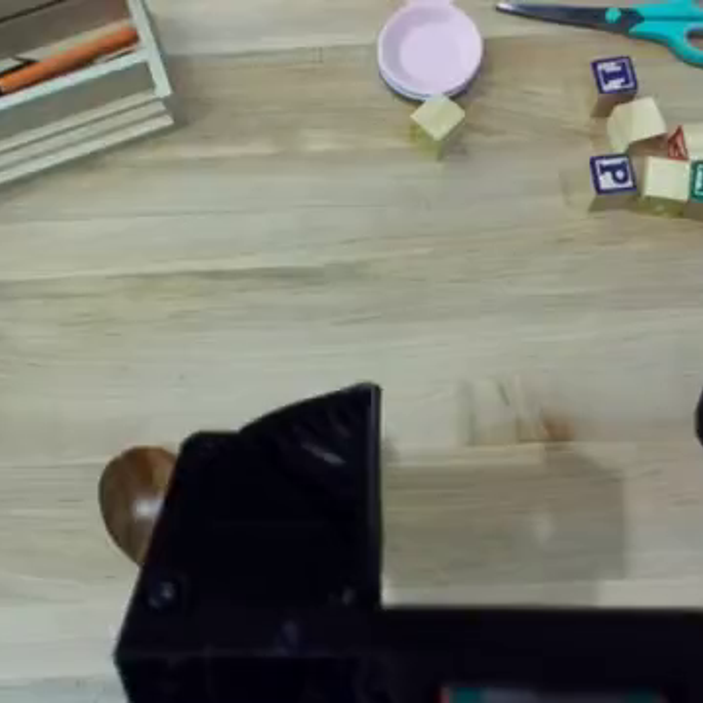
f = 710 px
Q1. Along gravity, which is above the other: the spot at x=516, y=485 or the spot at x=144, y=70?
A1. The spot at x=144, y=70 is higher.

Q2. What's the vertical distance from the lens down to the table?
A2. The camera is at 0.493 m.

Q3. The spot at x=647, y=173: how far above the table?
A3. Its height is 0.029 m.

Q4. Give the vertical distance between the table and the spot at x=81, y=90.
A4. Its height is 0.033 m.

